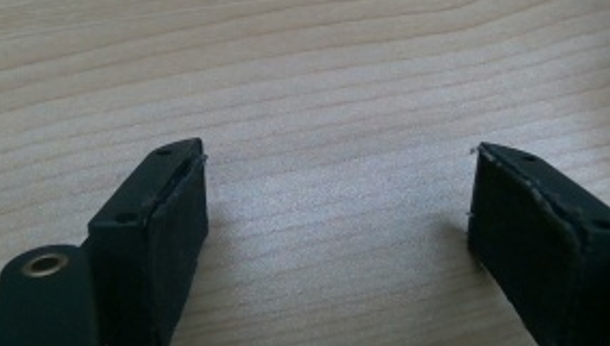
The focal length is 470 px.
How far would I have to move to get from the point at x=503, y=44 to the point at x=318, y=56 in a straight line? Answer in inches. 2.2 inches.
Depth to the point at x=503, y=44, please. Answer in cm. 13.7 centimetres.
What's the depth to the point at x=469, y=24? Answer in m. 0.140 metres.
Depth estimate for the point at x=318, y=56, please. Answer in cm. 13.3 centimetres.
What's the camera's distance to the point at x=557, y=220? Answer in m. 0.070 metres.
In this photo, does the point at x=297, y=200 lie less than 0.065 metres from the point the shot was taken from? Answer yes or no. No.
